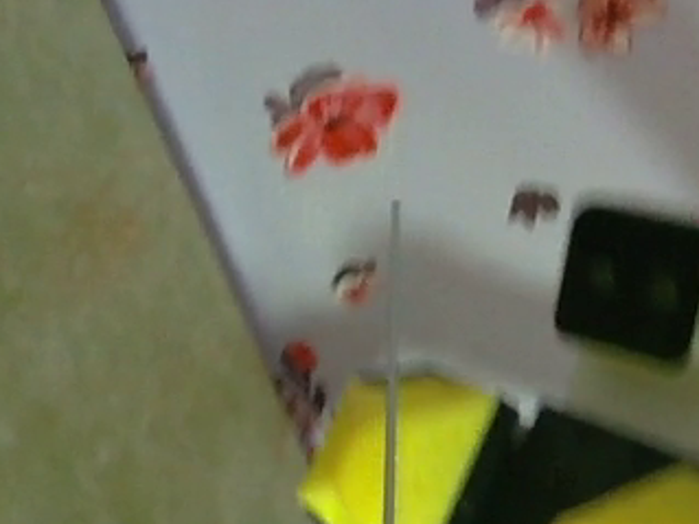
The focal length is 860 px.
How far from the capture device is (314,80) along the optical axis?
29.04 inches

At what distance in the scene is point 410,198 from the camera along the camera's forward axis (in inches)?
28.81

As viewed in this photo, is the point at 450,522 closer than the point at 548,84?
Yes

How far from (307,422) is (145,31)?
374 millimetres

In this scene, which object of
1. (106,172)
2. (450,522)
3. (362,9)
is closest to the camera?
(450,522)

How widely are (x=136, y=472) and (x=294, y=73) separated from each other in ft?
1.220

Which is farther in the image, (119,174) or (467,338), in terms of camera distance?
(467,338)

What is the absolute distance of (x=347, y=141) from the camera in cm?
73.8

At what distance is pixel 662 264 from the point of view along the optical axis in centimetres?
22.6

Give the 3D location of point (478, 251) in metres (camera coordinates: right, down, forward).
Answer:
(0.109, -0.009, 0.724)

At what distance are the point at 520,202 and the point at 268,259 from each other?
0.739 feet

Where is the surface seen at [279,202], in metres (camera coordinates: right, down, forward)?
(-0.061, -0.051, 0.759)

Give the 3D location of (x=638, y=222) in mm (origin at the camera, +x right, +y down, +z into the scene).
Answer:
(78, -11, 230)

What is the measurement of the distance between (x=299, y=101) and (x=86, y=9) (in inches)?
7.24

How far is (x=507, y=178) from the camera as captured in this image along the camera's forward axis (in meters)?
0.711

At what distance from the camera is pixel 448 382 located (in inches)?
9.04

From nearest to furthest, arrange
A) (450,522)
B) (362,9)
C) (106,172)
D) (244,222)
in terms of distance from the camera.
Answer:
(450,522)
(106,172)
(362,9)
(244,222)

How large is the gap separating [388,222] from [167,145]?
0.207 meters

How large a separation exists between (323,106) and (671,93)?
0.926ft

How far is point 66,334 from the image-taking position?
51.3cm

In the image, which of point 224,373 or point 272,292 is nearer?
point 224,373

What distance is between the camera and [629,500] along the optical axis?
17.1cm

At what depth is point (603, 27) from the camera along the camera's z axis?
678 millimetres
